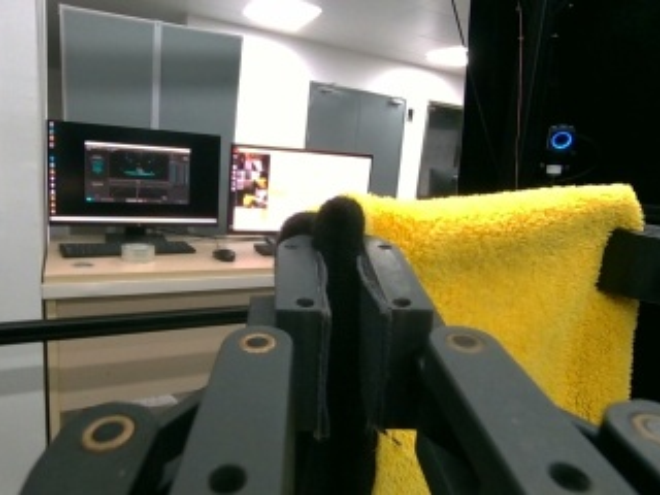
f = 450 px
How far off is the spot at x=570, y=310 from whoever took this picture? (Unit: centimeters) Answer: Approximately 17.7 centimeters.
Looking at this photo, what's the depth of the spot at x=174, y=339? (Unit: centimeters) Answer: Its depth is about 136.7 centimeters.
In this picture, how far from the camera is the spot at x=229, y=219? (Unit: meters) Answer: Looks like 1.744 meters.
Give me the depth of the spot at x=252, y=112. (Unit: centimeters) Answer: About 467.4 centimeters from the camera.
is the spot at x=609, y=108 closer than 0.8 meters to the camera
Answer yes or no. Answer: No.
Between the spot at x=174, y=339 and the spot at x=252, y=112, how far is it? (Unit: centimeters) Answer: About 374.1 centimeters apart.
